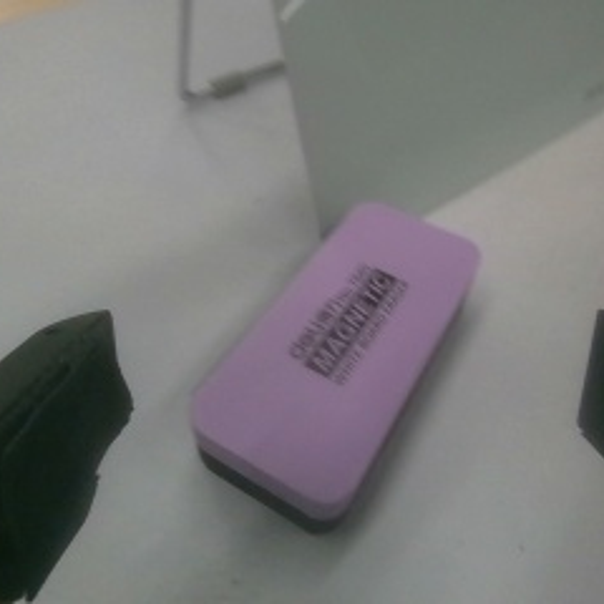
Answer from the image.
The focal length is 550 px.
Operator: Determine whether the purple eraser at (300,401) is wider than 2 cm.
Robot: yes
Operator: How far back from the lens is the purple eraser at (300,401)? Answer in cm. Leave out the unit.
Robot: 14.8
